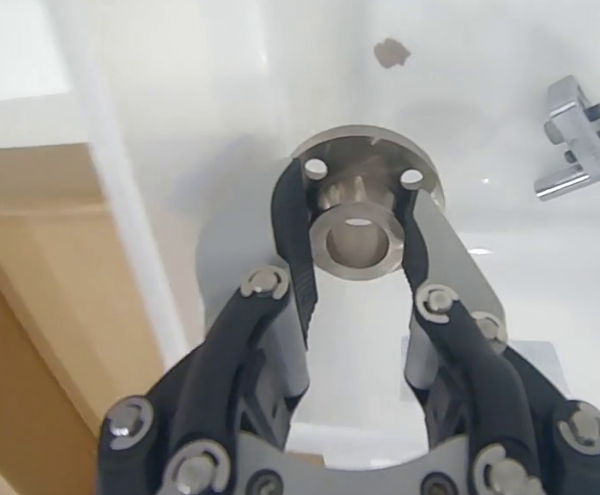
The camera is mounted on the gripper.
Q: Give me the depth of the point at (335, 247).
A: 136 millimetres
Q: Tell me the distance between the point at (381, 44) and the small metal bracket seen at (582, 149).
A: 88 millimetres
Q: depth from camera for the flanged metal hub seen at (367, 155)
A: 128 millimetres
